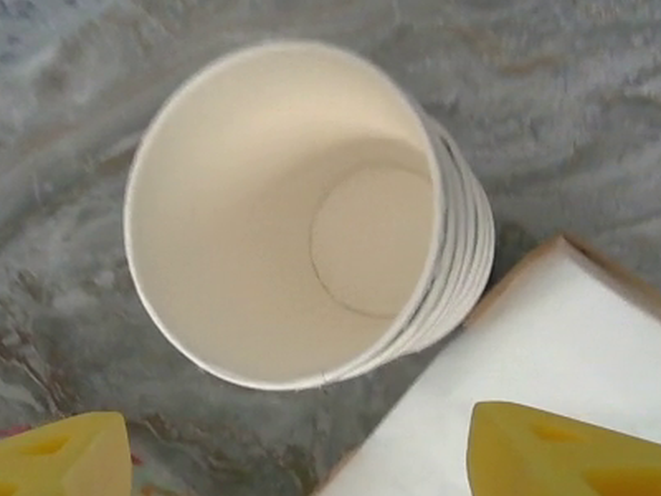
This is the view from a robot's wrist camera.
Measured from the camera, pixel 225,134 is 0.196 meters away.
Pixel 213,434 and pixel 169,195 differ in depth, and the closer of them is pixel 169,195.
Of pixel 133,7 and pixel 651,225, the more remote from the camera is pixel 133,7.
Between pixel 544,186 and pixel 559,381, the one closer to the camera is pixel 559,381.
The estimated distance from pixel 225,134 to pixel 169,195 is 0.025 meters.
